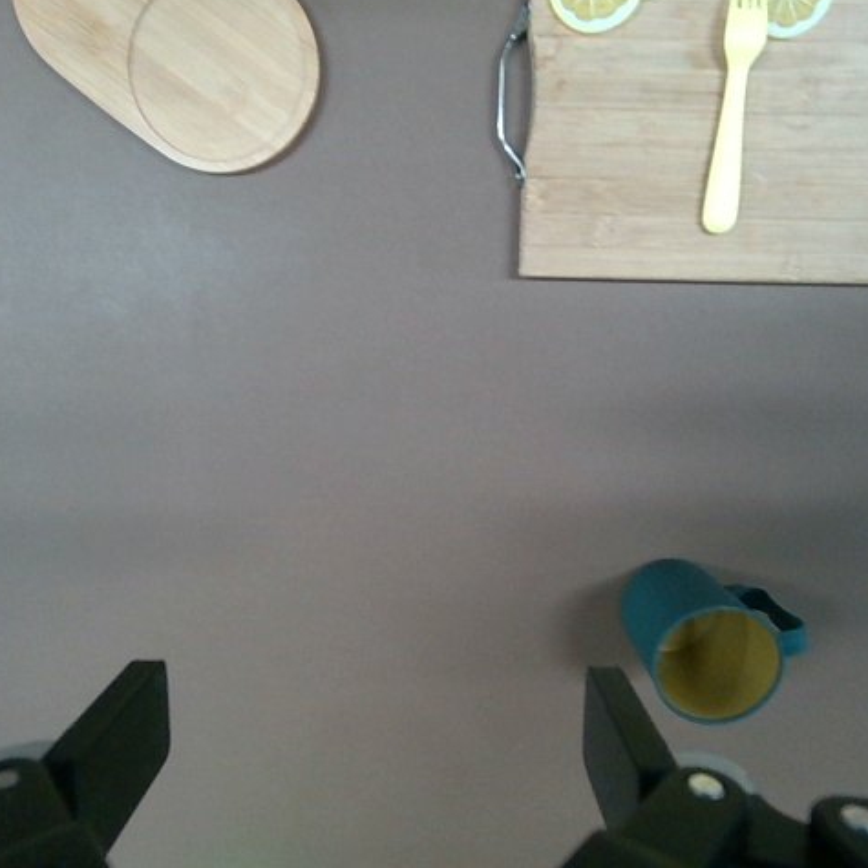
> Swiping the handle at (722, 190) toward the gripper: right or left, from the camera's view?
left
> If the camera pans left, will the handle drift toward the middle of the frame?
no
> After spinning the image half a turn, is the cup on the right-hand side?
no
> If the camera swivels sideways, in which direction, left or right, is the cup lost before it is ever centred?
left
